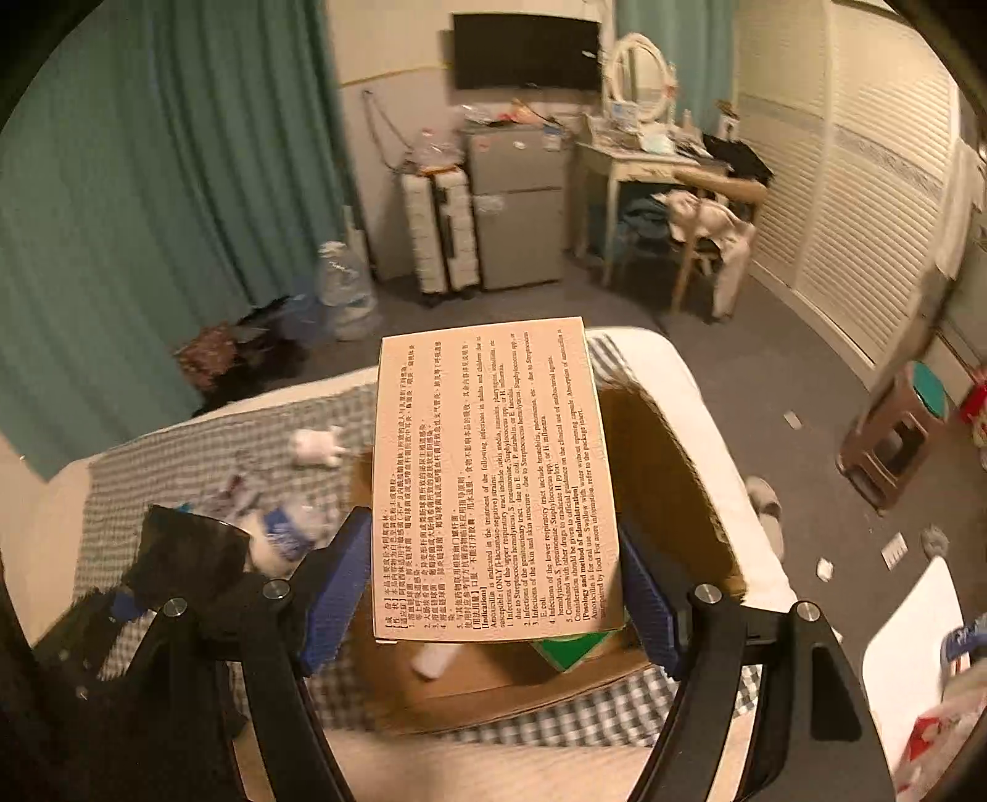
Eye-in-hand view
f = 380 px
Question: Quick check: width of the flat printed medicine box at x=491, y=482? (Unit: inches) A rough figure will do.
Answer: 3 inches

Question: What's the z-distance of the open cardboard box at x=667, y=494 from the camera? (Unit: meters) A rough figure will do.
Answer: 0.33 meters

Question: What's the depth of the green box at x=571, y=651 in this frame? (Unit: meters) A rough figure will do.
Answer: 0.27 meters

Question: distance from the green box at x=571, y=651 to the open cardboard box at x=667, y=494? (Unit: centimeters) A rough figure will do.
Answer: 17 centimeters

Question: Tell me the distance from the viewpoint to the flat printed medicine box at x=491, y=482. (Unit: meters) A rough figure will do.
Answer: 0.11 meters

